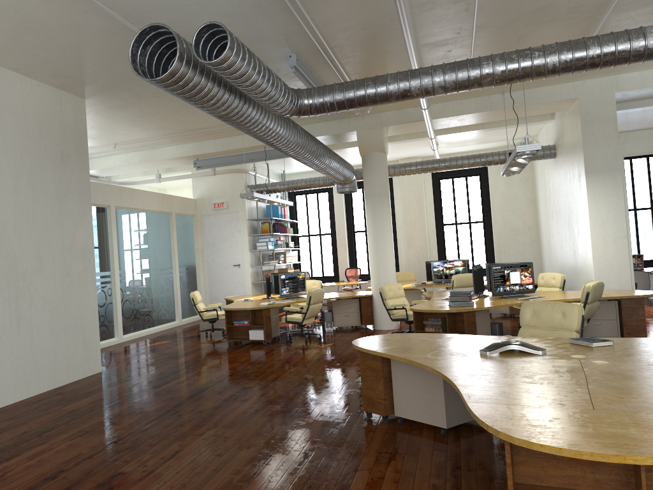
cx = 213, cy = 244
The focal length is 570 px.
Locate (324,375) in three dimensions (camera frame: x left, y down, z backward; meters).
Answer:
(-1.52, 1.78, -7.74)

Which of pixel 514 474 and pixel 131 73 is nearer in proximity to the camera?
pixel 514 474

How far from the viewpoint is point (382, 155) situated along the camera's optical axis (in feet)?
38.7

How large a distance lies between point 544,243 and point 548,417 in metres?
14.3

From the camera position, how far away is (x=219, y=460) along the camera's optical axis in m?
4.71

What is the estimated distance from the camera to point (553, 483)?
2.95 meters

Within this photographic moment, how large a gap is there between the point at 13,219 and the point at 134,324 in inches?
240

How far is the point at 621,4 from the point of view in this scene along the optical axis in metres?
6.87

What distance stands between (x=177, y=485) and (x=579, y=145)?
9961mm

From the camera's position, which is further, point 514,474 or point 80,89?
point 80,89

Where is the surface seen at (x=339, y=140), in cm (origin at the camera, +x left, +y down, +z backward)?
(-278, -232, -1249)

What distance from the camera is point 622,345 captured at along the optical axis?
15.4 feet

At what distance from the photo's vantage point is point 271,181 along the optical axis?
18.5 metres

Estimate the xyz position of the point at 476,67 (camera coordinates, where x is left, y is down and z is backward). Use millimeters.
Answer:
(-2859, -1930, -6145)

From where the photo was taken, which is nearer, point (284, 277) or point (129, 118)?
point (129, 118)

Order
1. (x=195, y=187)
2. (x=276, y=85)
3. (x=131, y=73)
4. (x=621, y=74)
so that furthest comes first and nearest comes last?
1. (x=195, y=187)
2. (x=621, y=74)
3. (x=131, y=73)
4. (x=276, y=85)

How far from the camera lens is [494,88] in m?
10.2

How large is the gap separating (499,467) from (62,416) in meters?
4.49

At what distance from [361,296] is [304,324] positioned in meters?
1.90

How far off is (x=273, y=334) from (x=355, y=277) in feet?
24.1

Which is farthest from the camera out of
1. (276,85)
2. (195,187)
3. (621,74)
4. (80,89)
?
(195,187)

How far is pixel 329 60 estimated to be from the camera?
8.06m

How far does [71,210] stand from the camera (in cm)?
871
